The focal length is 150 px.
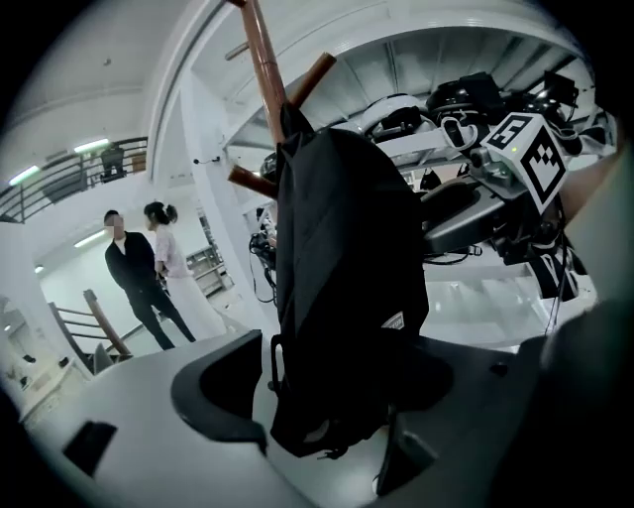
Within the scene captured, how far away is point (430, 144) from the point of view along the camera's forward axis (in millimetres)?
295

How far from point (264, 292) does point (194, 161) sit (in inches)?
33.88

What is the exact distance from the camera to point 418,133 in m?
0.328

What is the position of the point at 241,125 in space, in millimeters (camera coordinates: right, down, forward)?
(-375, -637, 557)

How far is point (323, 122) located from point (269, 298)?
1.211 meters

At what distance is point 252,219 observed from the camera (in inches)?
33.93

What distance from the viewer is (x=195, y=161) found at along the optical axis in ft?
1.914

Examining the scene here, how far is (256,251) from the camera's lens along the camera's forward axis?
2.580ft

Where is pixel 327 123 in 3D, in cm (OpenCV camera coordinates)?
(7.1, -89.0, 82.8)

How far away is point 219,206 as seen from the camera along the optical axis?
0.750 metres

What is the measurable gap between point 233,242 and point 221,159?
51.9 cm

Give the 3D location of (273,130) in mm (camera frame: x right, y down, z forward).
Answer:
(-55, -157, 155)

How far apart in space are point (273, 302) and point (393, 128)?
1040mm

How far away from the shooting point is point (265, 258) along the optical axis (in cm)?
81.7

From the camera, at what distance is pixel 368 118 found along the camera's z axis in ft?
1.307

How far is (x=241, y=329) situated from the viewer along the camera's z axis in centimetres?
155.1
